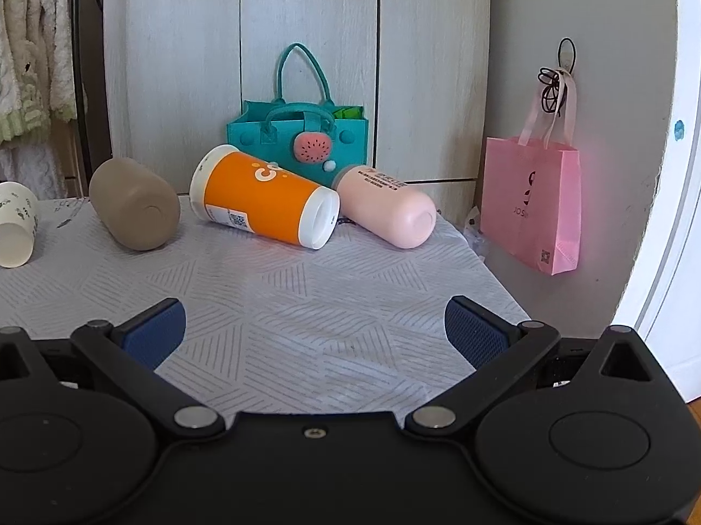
Measure the straight-line distance from the beige cup at x=9, y=205 to the pink paper bag at x=532, y=178. Round it. Don't use digits.
Answer:
Ninety-four centimetres.
What's the minimum gripper opening that fits around the orange cup at x=237, y=190? Round it. Don't use digits.
Answer:
Seven centimetres.
Measure the orange cup at x=237, y=190 for me, longest side. Round it. Don't use digits.
Answer:
Fifteen centimetres.
Do you think the orange cup at x=237, y=190 or the pink paper bag at x=532, y=178 is closer to the camera?
Answer:
The orange cup.
